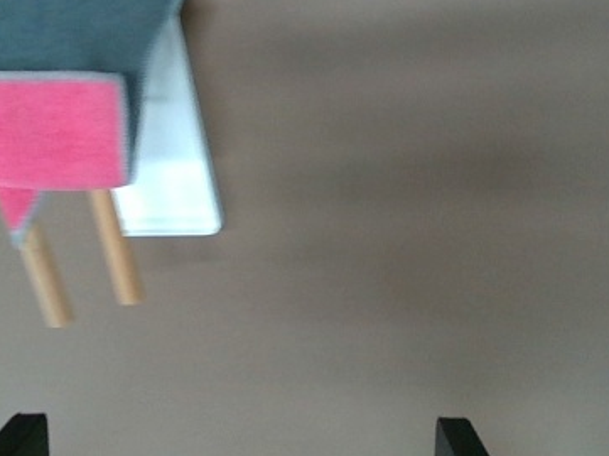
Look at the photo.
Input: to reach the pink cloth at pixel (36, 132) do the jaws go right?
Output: no
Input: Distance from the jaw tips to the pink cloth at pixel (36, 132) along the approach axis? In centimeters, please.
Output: Estimated 20.9 cm.
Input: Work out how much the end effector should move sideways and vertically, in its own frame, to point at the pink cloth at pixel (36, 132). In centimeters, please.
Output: The gripper should go 13.1 cm left and 7.1 cm up.
